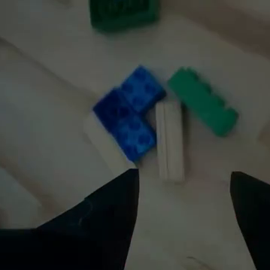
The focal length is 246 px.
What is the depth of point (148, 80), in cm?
22.3
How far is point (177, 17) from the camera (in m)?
0.234
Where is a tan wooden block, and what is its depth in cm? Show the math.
Position in the image: (170, 141)
Edge pixels: (167, 100), (172, 181)
Span in the image = √((172 − 167)² + (181 − 100)²) = 81 px
Actual span ≈ 7.5 cm
Depth = focal length × actual span / span in the image = 246 × 7.5 / 81 = 22.8 cm
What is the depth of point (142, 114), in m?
0.236
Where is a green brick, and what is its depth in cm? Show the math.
Position in the image: (201, 102)
Edge pixels: (174, 72), (231, 129)
Span in the image = √((231 − 174)² + (129 − 72)²) = 81 px
Actual span ≈ 6.5 cm
Depth = focal length × actual span / span in the image = 246 × 6.5 / 81 = 19.7 cm
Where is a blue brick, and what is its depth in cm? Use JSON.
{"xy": [128, 113], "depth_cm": 22.8}
